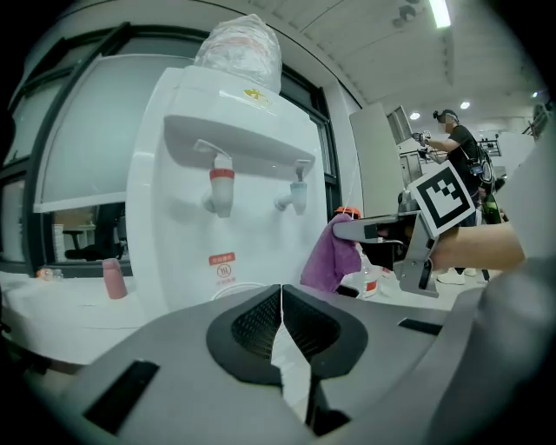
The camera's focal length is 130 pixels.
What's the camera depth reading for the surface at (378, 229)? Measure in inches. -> 5.7
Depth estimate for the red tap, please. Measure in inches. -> 4.4
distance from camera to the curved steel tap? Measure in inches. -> no curved steel tap in view
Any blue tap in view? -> yep
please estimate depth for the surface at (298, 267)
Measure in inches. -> 9.4
